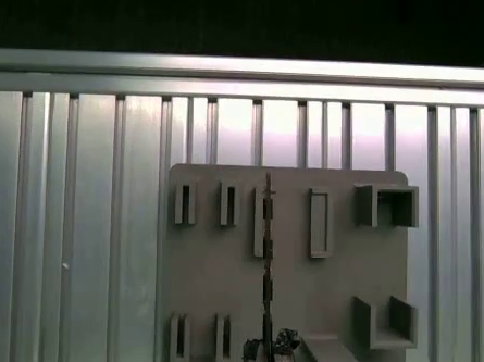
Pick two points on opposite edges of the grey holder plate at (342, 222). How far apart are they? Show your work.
Physical size ≈ 21.0 cm
Edge pixels: (160, 278), (406, 281)
Apparent size = √((406 − 160)² + (281 − 278)²) = 246 px
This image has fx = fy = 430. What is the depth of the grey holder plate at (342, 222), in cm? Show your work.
Depth = focal length × physical size ÷ apparent size = 430 × 21.0 ÷ 246 = 36.7 cm
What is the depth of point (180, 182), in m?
0.341
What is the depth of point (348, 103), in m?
0.386
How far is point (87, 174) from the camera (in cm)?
36.5
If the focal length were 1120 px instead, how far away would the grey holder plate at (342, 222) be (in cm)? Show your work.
Depth = focal length × physical size ÷ apparent size = 1120 × 21.0 ÷ 246 = 95.6 cm
